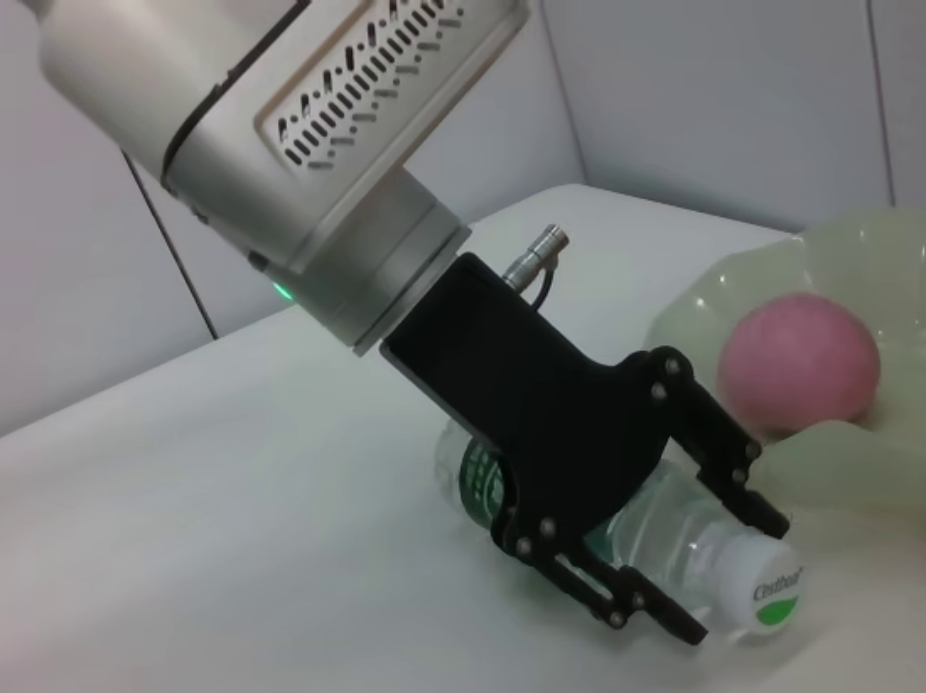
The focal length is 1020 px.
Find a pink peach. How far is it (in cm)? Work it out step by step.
Location: (800, 359)
Edge pixels: (716, 383), (874, 344)
Apparent size = √((874 - 716)² + (383 - 344)²) = 163 px
Actual size ≈ 6.8 cm
Depth = focal length · actual size / apparent size = 1020 · 6.8 / 163 = 42.6 cm
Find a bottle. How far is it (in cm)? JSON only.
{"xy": [670, 523], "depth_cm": 36.0}
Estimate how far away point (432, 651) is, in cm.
41.7
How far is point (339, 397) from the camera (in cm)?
65.9
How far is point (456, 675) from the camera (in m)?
0.40
